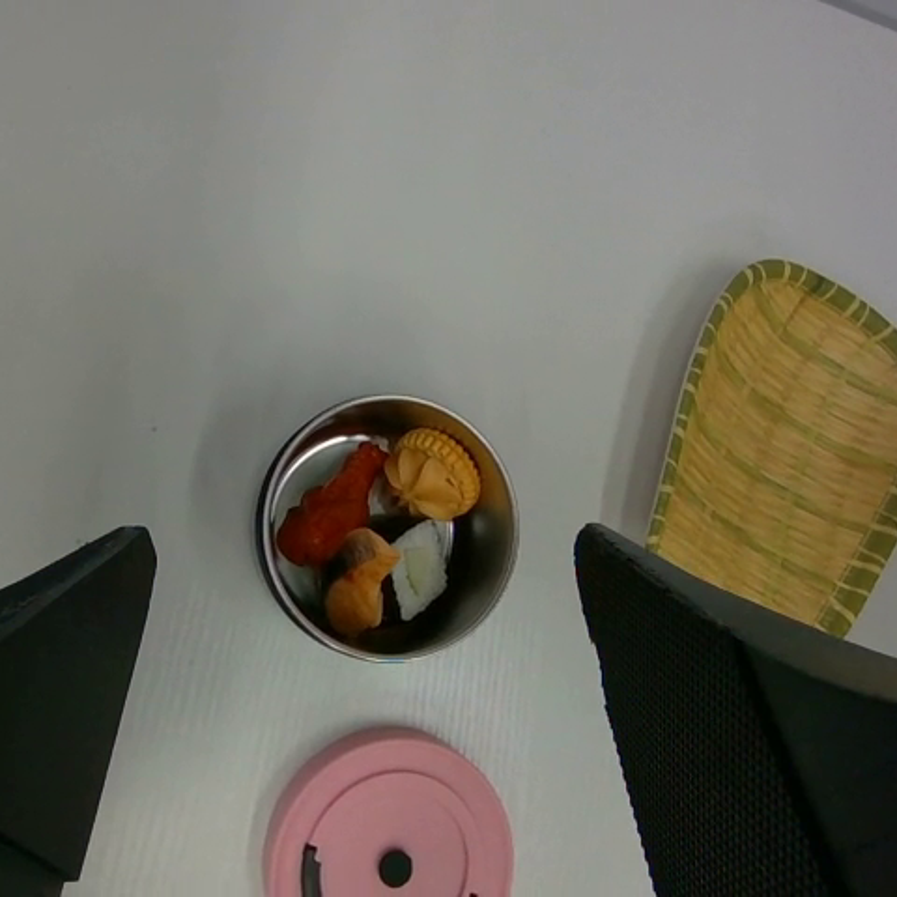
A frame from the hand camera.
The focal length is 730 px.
What's the forward offset of the woven tray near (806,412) from the fingertips along the tool axis, in inches? No need to be exact. Don't use digits.
Nine inches
How far sideways must you move the gripper to be aligned with the woven tray, in inches? No need to be exact. Don't use digits.
Right eleven inches
